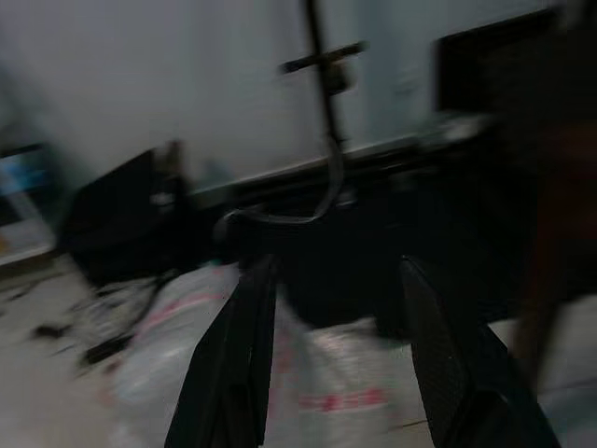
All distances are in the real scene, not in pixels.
How long would a straight line from point (105, 297) to point (346, 385) be? Round it. Answer: 36 in
How far from the camera would you say point (468, 358) is? Round it. Answer: 3 in
Distance from point (582, 25) to point (468, 358)? Round it. Answer: 57 in
Is point (582, 25) nearer the camera than point (342, 386), or is it the reverse? Answer: point (342, 386)
between point (105, 297) and point (140, 405) which is further from camera Answer: point (105, 297)
At what distance from the camera does point (346, 385) appear? Round it. Answer: 35 in
From this vantage point, how far off is point (385, 396)? Round it. Answer: 34 in
